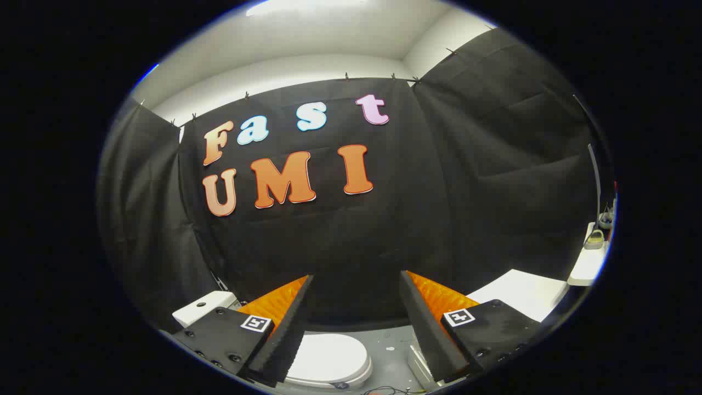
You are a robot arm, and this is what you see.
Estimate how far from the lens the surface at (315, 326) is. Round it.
101 centimeters.

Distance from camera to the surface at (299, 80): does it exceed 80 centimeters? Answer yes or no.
Yes.

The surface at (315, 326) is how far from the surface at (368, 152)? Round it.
144 centimeters.

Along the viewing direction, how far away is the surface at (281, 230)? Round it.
96 centimeters.

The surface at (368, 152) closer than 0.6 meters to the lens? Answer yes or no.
No.

